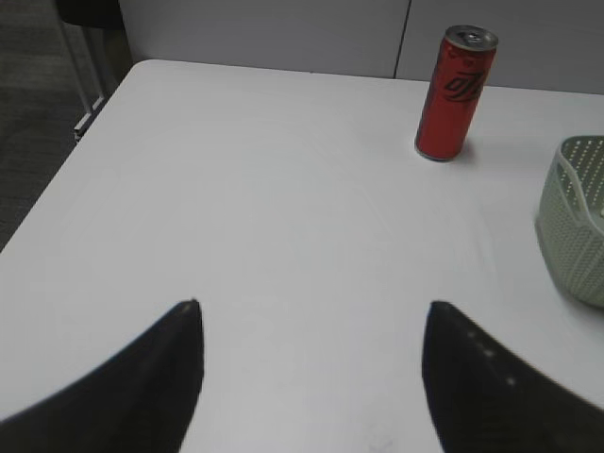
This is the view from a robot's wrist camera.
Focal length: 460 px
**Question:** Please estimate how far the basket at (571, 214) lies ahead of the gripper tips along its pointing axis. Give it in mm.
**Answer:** 256 mm forward.

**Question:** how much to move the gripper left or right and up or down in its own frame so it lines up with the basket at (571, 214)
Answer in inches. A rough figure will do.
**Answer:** It's 8 in right and 3 in down in the gripper's frame.

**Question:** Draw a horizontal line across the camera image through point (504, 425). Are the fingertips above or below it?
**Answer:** The fingertips appear above point (504, 425) in the camera image.

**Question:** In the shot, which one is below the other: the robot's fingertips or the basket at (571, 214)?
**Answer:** The robot's fingertips appear below the basket at (571, 214) in the shot.

